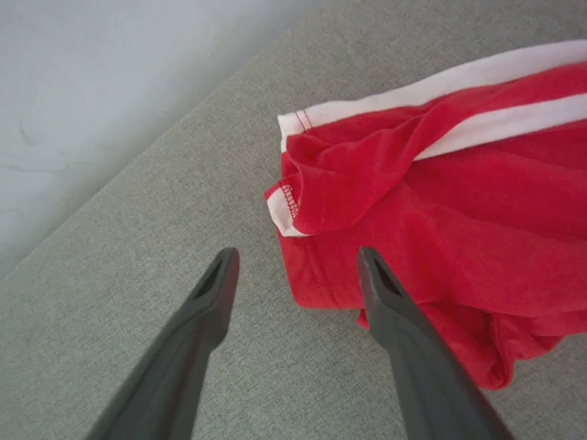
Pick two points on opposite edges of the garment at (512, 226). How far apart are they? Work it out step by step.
Actual span ~ 15.8 cm
Endpoints: (467, 63), (548, 352)
Span in pixels = sqrt((548 - 467)**2 + (352 - 63)**2) = 300 px
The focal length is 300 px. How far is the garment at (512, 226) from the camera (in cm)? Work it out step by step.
Depth = focal length * actual span / span in pixels = 300 * 15.8 / 300 = 15.8 cm
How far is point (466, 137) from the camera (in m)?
0.155
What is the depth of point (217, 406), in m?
0.173
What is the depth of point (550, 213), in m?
0.141
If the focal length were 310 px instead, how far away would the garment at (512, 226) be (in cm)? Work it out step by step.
Depth = focal length * actual span / span in pixels = 310 * 15.8 / 300 = 16.3 cm
